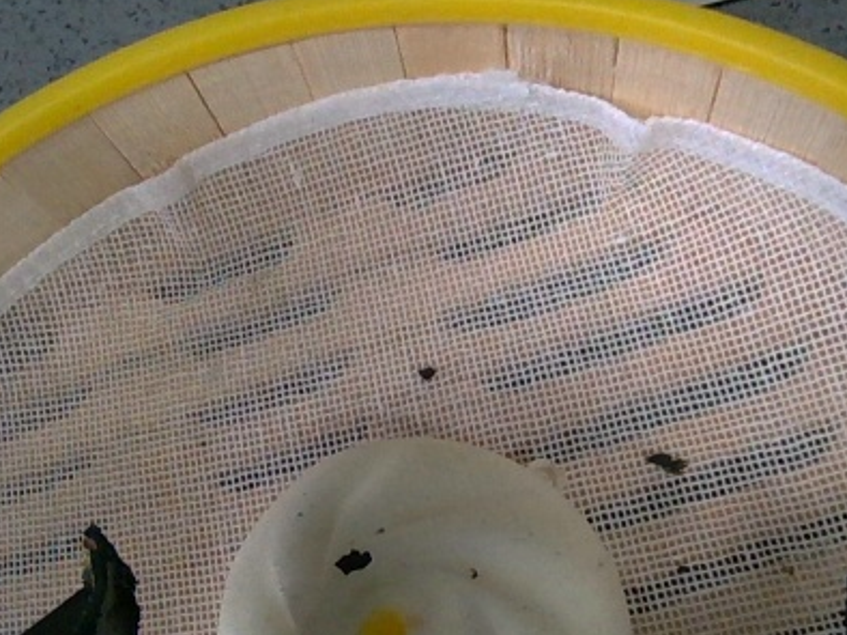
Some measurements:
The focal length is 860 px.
1. Is the gripper going to be short of the yellow-rimmed wooden steamer basket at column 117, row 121 even after moving 4.7 centimeters in the direction it points?
A: Yes
B: No
A
2. Left/right offset of the yellow-rimmed wooden steamer basket with respect to the end effector?
A: 6 centimeters to the left
B: 6 centimeters to the right
A
3. Going by the picture from the wrist, should the gripper shift up or shift down to point at the yellow-rimmed wooden steamer basket?
A: down
B: up
B
